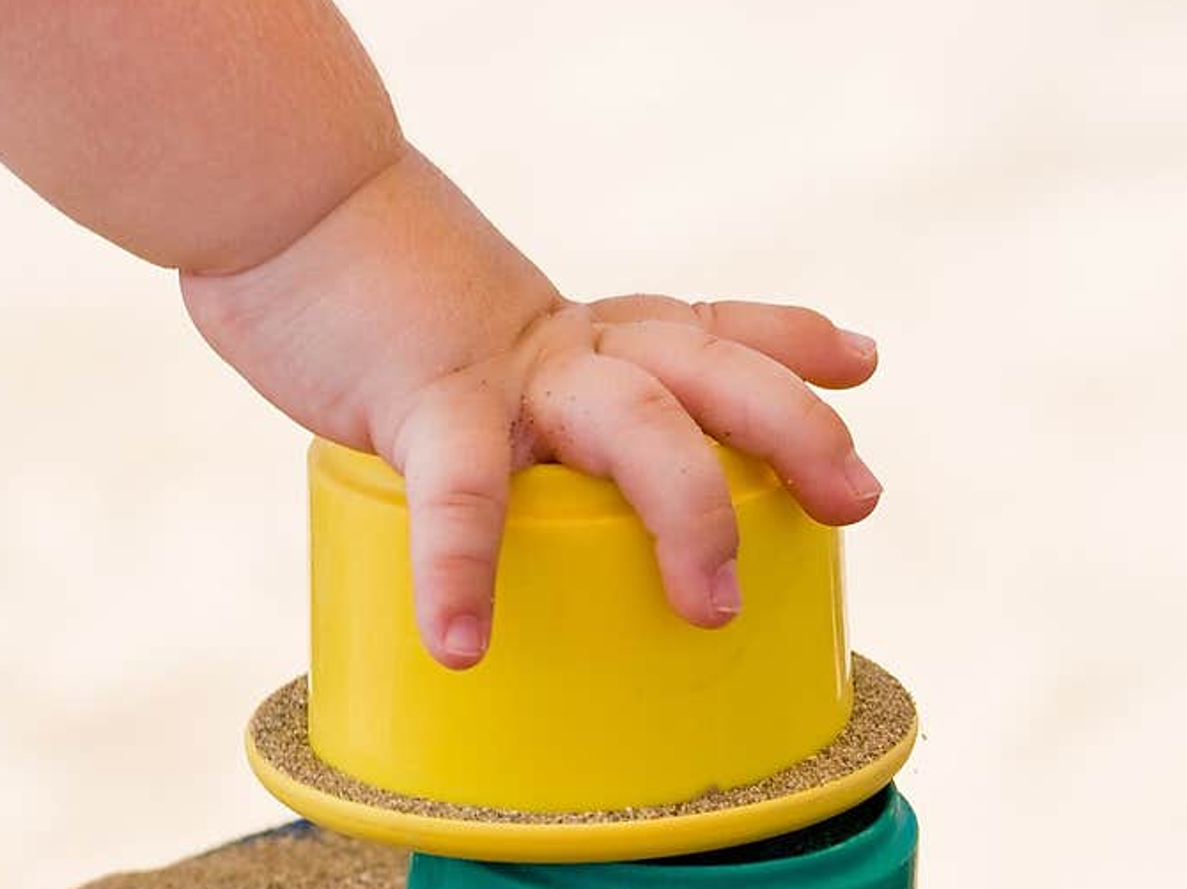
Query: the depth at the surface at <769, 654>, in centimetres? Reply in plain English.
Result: By my estimate, the surface at <769, 654> is 62.7 centimeters from the camera.
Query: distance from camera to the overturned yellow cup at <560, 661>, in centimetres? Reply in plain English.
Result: The distance from the camera to the overturned yellow cup at <560, 661> is 61.7 centimeters.
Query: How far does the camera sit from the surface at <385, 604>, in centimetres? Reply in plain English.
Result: Relative to the camera, the surface at <385, 604> sits at a depth of 62.8 centimeters.
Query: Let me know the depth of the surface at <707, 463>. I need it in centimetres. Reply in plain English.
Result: The z-distance from the camera to the surface at <707, 463> is 60.1 centimeters.
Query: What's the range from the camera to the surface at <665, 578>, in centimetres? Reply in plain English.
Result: Along the camera's viewing axis, the surface at <665, 578> is 60.7 centimeters out.
